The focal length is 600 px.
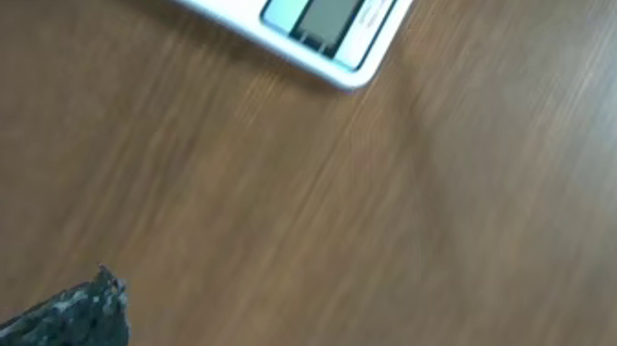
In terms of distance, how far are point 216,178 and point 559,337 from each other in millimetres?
190

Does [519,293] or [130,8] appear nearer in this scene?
[519,293]

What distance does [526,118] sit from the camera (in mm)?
302

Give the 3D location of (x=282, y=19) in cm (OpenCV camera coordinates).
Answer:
(-1.2, -7.6, 29.3)

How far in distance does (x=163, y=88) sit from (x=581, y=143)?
8.64 inches

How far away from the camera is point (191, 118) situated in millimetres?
312

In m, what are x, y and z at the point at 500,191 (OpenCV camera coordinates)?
(0.100, 0.010, 0.300)

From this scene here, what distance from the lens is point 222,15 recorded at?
29.3 cm

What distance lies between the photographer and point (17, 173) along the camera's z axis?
315mm

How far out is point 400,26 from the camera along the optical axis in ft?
1.016

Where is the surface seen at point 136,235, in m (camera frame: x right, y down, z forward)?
(-0.081, 0.029, 0.309)

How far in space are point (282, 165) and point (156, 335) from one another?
0.099 meters

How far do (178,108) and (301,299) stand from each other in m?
0.113

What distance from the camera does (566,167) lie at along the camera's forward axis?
0.982 ft

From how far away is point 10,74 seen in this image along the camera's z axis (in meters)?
0.320

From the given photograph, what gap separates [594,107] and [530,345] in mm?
129

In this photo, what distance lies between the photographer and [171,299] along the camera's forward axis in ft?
1.003

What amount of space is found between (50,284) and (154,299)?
4.9 cm

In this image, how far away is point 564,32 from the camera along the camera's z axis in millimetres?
305
